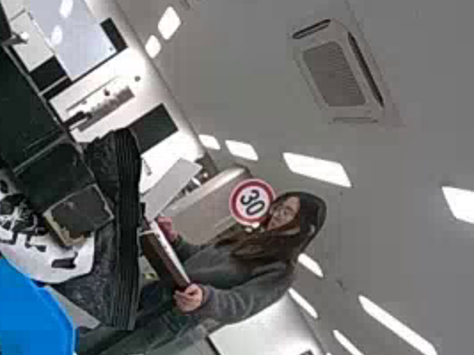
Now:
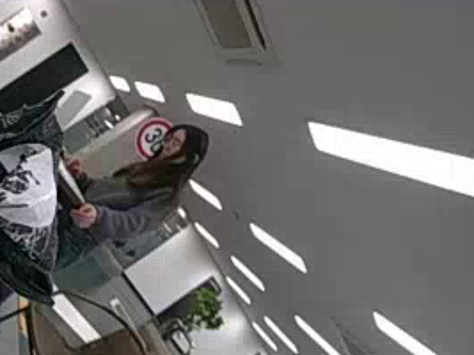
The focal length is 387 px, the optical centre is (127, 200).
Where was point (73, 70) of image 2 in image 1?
[164, 129]
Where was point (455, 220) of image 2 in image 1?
out of view
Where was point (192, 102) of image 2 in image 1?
[291, 161]
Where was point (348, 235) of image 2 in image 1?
out of view
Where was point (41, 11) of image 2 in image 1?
[135, 76]
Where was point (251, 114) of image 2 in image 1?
[361, 174]
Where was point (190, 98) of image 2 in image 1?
[289, 157]
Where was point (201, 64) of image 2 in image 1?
[302, 123]
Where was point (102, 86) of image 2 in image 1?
[191, 144]
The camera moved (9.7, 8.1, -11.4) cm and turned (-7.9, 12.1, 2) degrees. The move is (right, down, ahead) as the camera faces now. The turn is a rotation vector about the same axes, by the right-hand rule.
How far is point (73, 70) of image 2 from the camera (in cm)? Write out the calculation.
Match in image 1: (164, 129)
Lens distortion: small
Without the rotation = (164, 129) rotated by (7.9, -12.1, -2) degrees = (78, 72)
Shift in x = 78 - 73 = 5 px, too small to triangulate
Depth by eye ≈ 729.5 cm
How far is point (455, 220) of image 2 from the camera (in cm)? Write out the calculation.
Match in image 1: out of view, so can't triangulate
Depth by eye ≈ 241.9 cm
